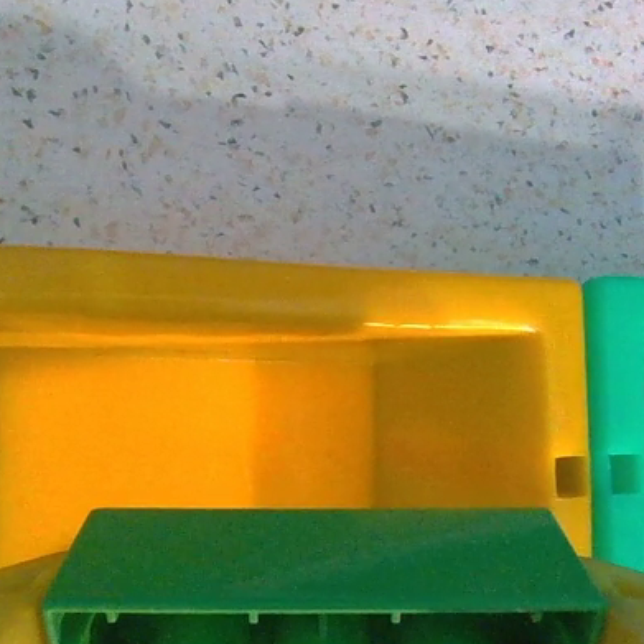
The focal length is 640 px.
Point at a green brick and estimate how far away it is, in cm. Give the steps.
Position in the image: (210, 628)
Endpoints: (46, 629), (600, 629)
Size in the image = 600 − 46 = 554 px
Physical size ≈ 6.4 cm
Depth = focal length × physical size ÷ size in the image = 640 × 6.4 ÷ 554 = 7.4 cm
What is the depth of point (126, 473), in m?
0.160
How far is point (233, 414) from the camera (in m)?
0.168
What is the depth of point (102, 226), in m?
0.169
